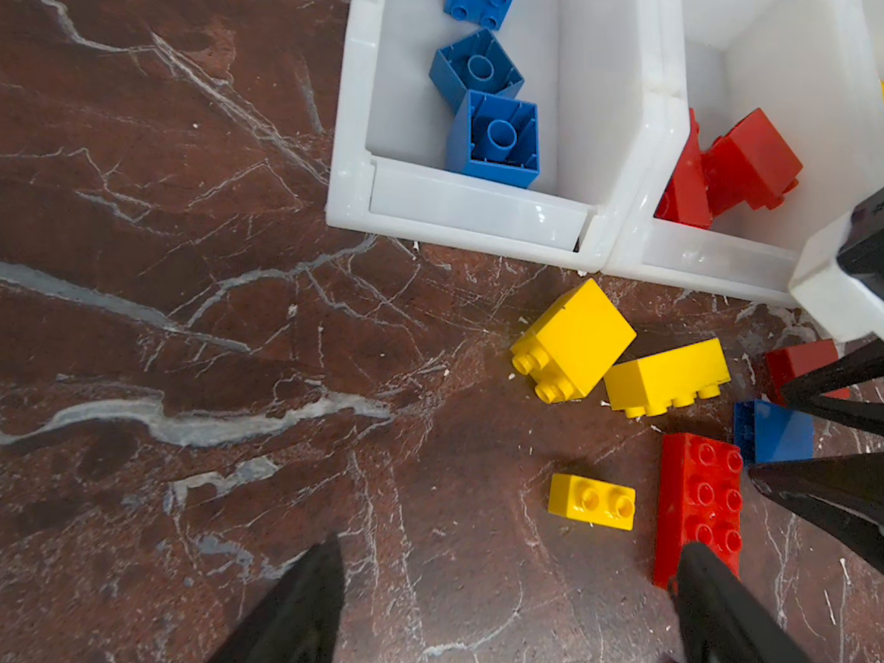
If you push the long red lego at pixel 700,499 sideways from its right side, as seen from the camera, does it move away from the gripper or toward the gripper?
Options: toward the gripper | away from the gripper
=> toward the gripper
If the long red lego at pixel 700,499 swapped spots with whatever lies at the centre of the frame, would the centre item head left or right?
Options: right | left
=> right
Would cropping away the left half of the photo leave the small yellow lego at pixel 584,499 in it?
Options: yes | no
=> yes
